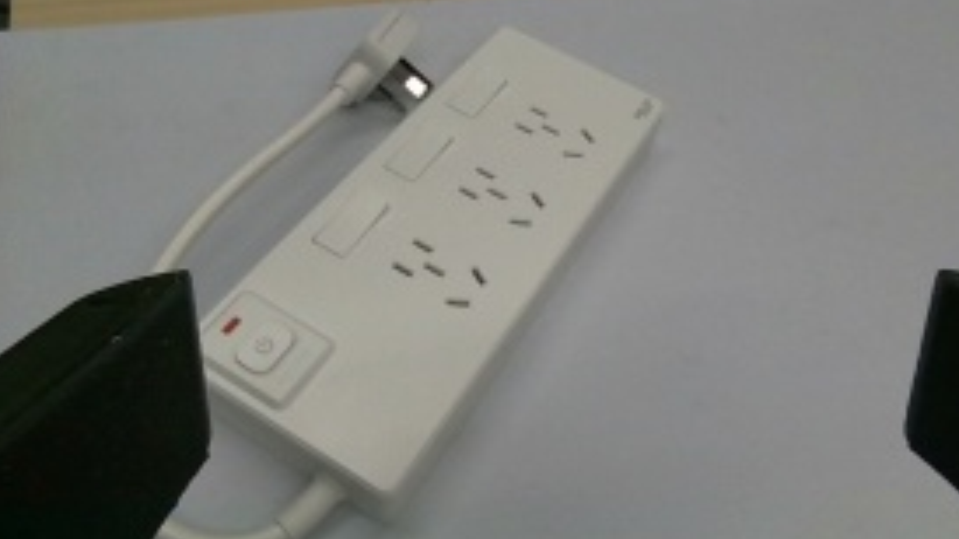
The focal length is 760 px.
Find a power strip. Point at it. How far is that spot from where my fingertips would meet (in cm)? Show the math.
Where the fingertips would meet: at (575, 307), depth ~ 11.2 cm
Power strip: at (362, 330), depth ~ 25.1 cm
Ahead = object depth - fingertip depth = 25.1 - 11.2 = 13.9 cm
Right of the fingertips ~ -5.8 cm
Down from the fingertips ~ 1.0 cm
Straight-line distance = sqrt(ahead**2 + right**2 + down**2) = sqrt(13.9**2 + (-5.8)**2 + 1.0**2) = 15.1 cm
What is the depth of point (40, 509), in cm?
6.4
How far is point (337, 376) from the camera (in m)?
0.241
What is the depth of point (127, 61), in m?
0.340
